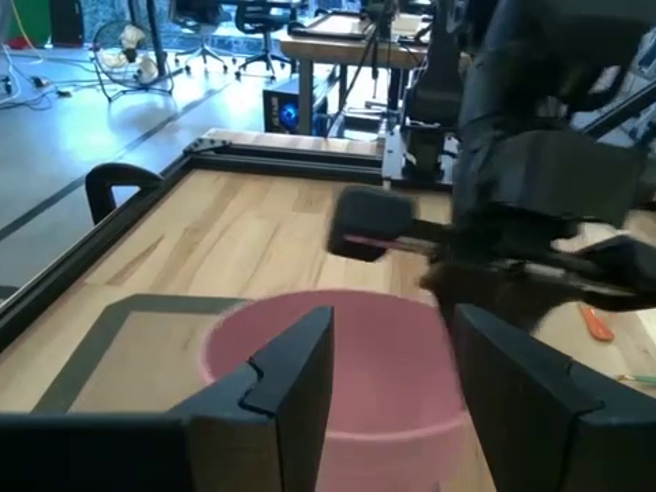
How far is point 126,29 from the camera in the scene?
3964 mm

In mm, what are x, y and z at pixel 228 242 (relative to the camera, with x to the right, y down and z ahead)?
(-119, -4, 544)

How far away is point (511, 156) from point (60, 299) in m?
0.443

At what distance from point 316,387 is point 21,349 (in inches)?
16.31

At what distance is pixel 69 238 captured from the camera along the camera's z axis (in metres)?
2.160

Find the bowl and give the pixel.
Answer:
(354,369)

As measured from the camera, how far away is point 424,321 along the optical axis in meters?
0.265

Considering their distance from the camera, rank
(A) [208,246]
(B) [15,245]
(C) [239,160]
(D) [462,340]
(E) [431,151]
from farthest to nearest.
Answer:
(B) [15,245] → (C) [239,160] → (E) [431,151] → (A) [208,246] → (D) [462,340]

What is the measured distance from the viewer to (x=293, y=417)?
2.60 inches

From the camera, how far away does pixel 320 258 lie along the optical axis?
20.45 inches

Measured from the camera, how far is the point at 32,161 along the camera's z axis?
287.9cm

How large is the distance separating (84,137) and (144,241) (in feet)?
10.385

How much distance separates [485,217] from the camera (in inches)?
8.31

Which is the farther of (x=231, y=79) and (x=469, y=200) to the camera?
(x=231, y=79)

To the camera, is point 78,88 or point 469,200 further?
point 78,88

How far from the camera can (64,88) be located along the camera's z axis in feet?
13.184

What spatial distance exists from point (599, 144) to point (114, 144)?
343.3 centimetres

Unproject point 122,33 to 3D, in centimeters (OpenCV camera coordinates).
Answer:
(-179.3, -186.1, 398.5)
